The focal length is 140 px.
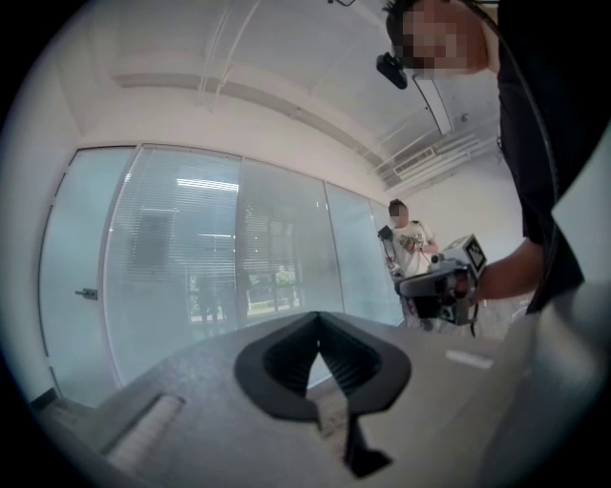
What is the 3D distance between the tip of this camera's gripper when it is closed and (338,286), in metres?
1.413

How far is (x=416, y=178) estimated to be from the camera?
2503 millimetres

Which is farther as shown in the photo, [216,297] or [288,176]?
[288,176]

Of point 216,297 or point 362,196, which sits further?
point 362,196

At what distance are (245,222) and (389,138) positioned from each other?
9.532ft

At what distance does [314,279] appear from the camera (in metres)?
1.306

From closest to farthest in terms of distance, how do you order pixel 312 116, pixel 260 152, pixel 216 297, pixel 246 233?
pixel 216 297
pixel 246 233
pixel 260 152
pixel 312 116

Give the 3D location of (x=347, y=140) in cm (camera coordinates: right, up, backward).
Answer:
(70.8, 190.0, -235.0)

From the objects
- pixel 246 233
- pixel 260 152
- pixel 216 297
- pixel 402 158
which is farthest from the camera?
pixel 402 158

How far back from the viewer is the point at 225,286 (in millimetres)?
905

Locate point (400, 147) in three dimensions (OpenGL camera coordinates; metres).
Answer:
(1.844, 1.931, -2.364)

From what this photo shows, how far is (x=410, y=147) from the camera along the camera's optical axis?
2.312 m

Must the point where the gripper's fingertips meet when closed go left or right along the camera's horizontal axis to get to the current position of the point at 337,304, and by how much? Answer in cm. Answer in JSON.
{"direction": "right", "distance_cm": 26.3}

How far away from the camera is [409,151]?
7.907 ft

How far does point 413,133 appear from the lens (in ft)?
6.621

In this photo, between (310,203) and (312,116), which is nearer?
(310,203)

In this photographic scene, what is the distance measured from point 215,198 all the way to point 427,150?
3.693 m

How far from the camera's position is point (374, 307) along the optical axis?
1650 mm

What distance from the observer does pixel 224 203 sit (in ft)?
3.460

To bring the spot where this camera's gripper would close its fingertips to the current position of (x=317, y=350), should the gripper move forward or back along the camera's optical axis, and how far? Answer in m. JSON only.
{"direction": "back", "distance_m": 0.020}

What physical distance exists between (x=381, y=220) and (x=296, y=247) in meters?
1.769

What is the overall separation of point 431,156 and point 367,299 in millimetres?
3049

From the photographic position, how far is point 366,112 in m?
1.782

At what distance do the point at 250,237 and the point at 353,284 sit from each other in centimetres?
118.3

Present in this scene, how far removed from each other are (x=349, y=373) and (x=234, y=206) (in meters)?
1.269

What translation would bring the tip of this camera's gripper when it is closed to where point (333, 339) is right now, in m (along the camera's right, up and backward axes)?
(0.007, -0.009, 0.030)

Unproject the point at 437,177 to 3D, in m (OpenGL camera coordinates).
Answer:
(2.701, 1.352, -2.324)
